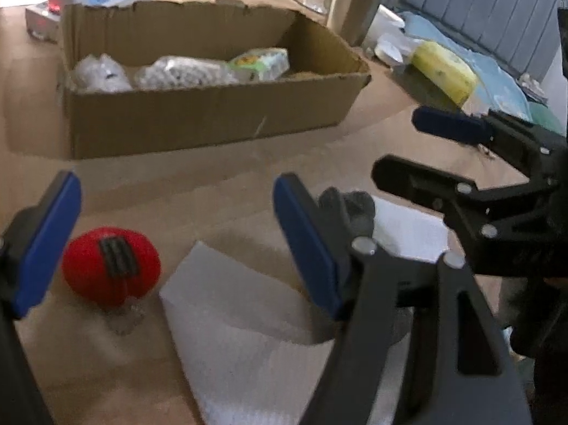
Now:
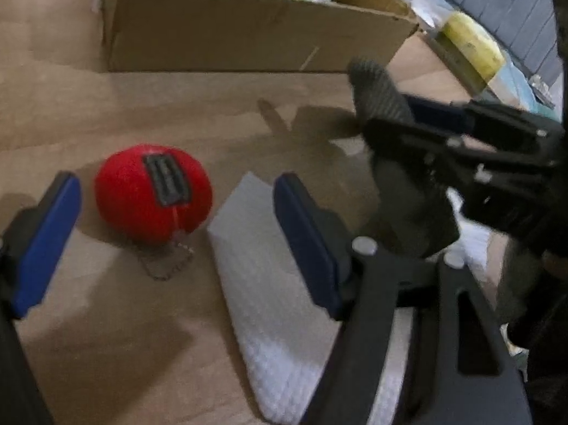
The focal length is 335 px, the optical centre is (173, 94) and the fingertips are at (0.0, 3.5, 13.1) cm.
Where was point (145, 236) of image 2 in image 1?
[105, 301]
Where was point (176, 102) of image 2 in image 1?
[135, 183]
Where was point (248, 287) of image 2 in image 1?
[197, 339]
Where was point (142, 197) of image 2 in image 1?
[99, 271]
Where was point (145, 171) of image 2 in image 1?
[100, 252]
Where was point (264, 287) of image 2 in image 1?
[209, 339]
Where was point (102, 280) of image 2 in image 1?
[72, 336]
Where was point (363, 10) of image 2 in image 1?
[307, 78]
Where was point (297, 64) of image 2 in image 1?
[250, 133]
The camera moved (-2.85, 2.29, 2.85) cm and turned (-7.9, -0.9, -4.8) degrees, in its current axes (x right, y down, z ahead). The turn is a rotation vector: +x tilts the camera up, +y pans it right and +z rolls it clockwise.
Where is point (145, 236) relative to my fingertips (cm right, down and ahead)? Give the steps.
Match in image 1: (105, 301)
Lens distortion: too large to triangulate
Depth by eye ≈ 12.2 cm
Right of the camera ≈ -1.1 cm
Down from the camera ≈ 5.6 cm
Offset = (right, down, depth) − fingertips = (-1.1, 5.6, 12.2) − (0.0, 3.5, 13.1) = (-1.1, 2.1, -0.9) cm
Between the fingers? no
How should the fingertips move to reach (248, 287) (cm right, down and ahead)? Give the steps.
Match in image 1: (197, 339)
Lens distortion: too large to triangulate
Depth by eye ≈ 12.2 cm
Right of the camera ≈ 3.1 cm
Down from the camera ≈ 8.2 cm
Offset = (right, down, depth) − fingertips = (3.1, 8.2, 12.2) − (0.0, 3.5, 13.1) = (3.1, 4.7, -0.9) cm
Between the fingers? no
